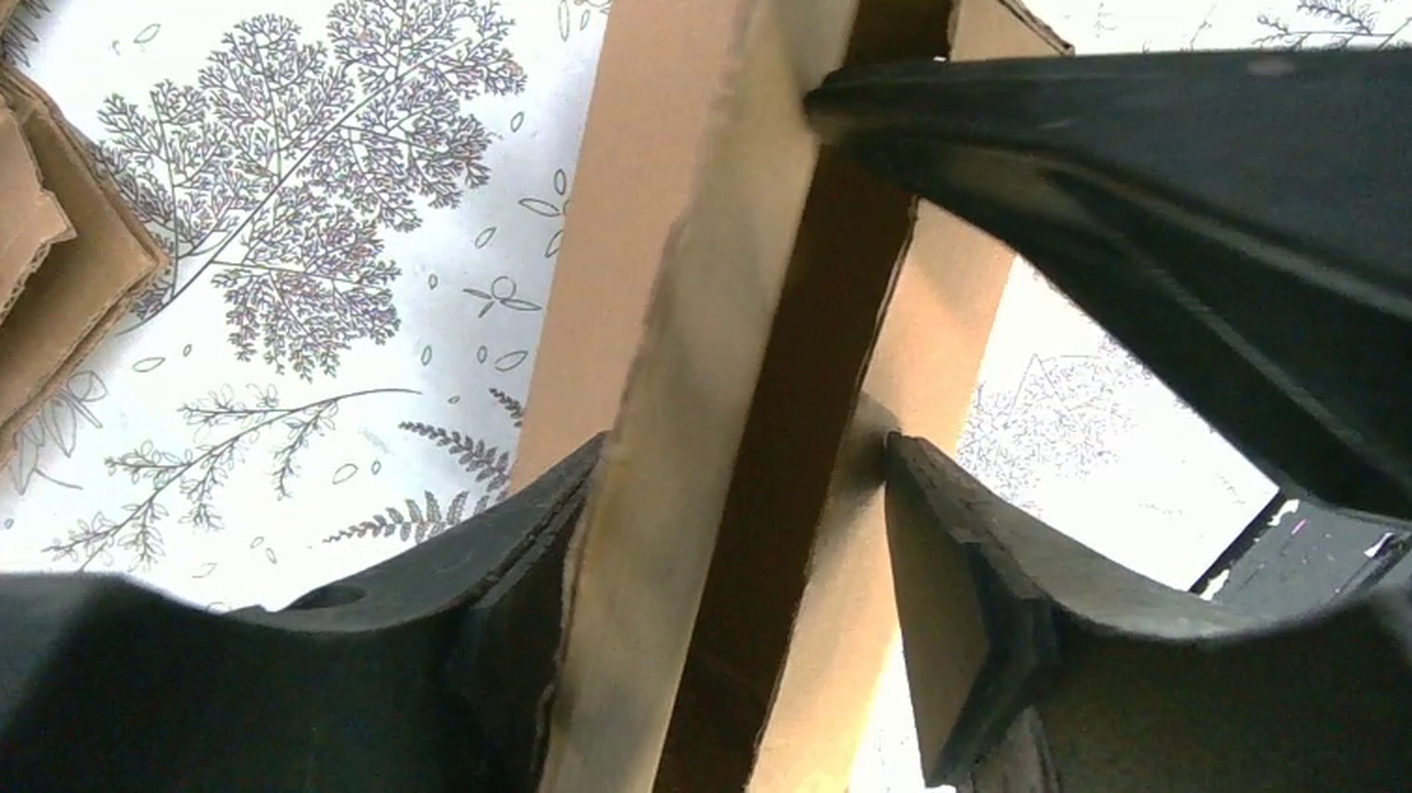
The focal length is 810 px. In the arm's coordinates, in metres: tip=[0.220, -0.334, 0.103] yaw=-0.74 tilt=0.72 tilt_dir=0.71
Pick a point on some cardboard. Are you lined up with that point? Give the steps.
Cardboard: pixel (850, 298)
Where the gripper would land if lowered vertically: (768, 453)
Error right in the image ≈ 0.011 m
Error up in the image ≈ 0.031 m
Image right, in the arm's axes = (cos(yaw), sin(yaw)) = (cos(-0.74), sin(-0.74)) = (0.738, -0.674)
Image up, in the arm's axes = (-sin(yaw), cos(yaw)) = (0.674, 0.738)
Move = error right × image right + error up × image up = 0.011 × (0.738, -0.674) + 0.031 × (0.674, 0.738) = (0.029, 0.015) m
Goal = tip + move = (0.220, -0.334) + (0.029, 0.015) = (0.249, -0.319) m
Length of the move = √(0.029² + 0.015²) = 0.033 m
Lined up (within 0.02 m)? 0.033 ≥ 0.02, so no
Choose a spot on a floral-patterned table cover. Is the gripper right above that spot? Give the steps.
Floral-patterned table cover: pixel (311, 55)
Where the gripper would land if lowered vertically: (768, 453)
Error right in the image ≈ -0.113 m
Error up in the image ≈ 0.085 m
Image right, in the arm's axes = (cos(yaw), sin(yaw)) = (cos(-0.74), sin(-0.74)) = (0.738, -0.674)
Image up, in the arm's axes = (-sin(yaw), cos(yaw)) = (0.674, 0.738)
Move = error right × image right + error up × image up = -0.113 × (0.738, -0.674) + 0.085 × (0.674, 0.738) = (-0.026, 0.139) m
Goal = tip + move = (0.220, -0.334) + (-0.026, 0.139) = (0.194, -0.195) m
Length of the move = √((-0.026)² + 0.139²) = 0.141 m
Lined up (within 0.02 m)? 0.141 ≥ 0.02, so no
